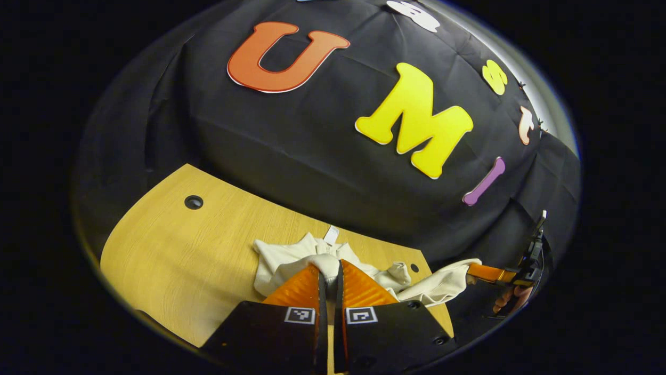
Determine whether pixel (x=237, y=271) or pixel (x=327, y=244) is closer to the camera.
pixel (x=237, y=271)
How far is pixel (x=271, y=303) from me, looking through this camera (cm)? Number only.
7.5
Please report the distance between the lens and pixel (x=269, y=252). (in cm) Number only.
32.1
How far is pixel (x=217, y=125) from me, looking through this camera (cm)? Number only.
36.9
Find the distance between pixel (x=213, y=84) and the camera. (in cm) Number only.
29.5
